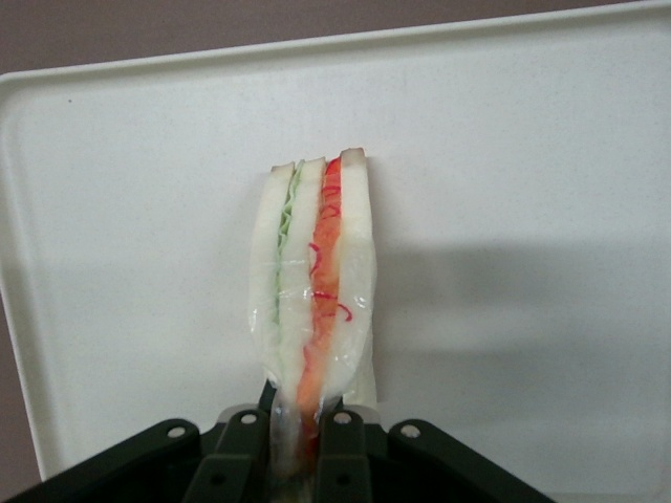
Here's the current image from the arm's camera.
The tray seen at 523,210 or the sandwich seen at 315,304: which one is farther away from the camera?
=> the tray
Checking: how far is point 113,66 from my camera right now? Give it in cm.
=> 21.1 centimeters
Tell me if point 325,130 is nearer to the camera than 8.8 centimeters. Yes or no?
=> no
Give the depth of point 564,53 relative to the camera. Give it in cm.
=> 18.9 centimeters
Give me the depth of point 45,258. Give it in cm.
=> 23.5 centimeters
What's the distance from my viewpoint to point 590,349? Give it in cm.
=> 21.1 centimeters
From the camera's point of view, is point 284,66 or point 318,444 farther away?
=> point 284,66
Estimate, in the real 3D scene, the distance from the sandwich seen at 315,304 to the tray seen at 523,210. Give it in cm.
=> 12.5 centimeters
